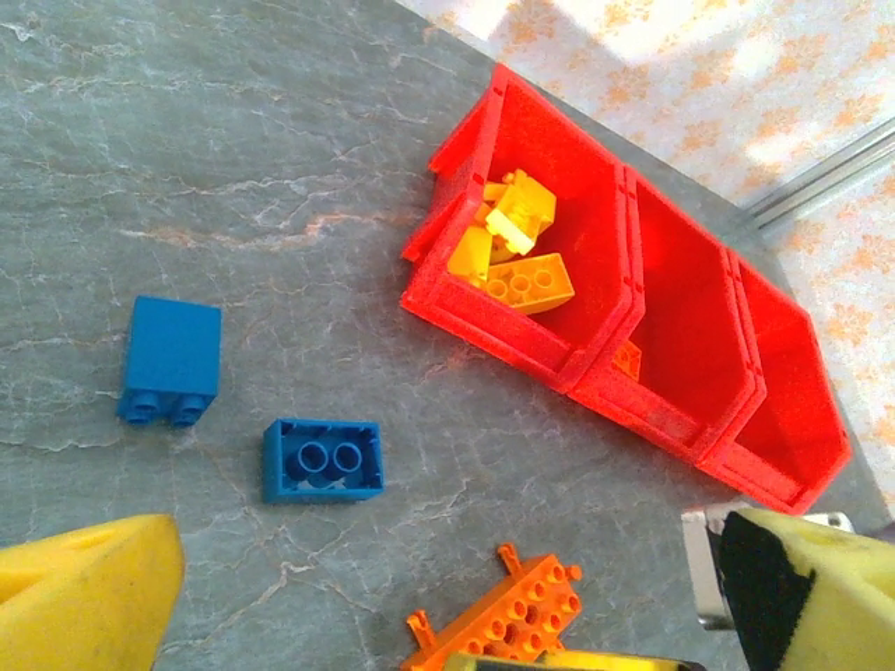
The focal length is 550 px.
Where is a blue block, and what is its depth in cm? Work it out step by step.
Pixel: (172, 366)
Endpoints: (165, 416), (182, 301)
Size in the image = √((182 - 165)² + (416 - 301)²) = 116 px
Real size ≈ 4.6 cm
Depth = focal length × real size / size in the image = 550 × 4.6 / 116 = 21.8 cm
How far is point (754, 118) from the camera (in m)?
0.670
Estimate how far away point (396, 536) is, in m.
0.261
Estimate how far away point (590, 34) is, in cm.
55.5
